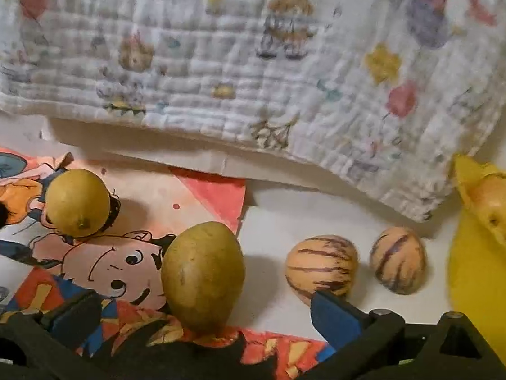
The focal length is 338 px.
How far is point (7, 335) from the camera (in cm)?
7.2
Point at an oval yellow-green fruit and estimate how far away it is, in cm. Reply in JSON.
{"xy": [202, 275], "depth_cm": 19.3}
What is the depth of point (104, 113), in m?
0.27
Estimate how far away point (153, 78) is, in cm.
26.2
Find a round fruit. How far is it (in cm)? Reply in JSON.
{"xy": [78, 203], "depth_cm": 25.2}
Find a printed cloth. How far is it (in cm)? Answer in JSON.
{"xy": [225, 35], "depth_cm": 23.2}
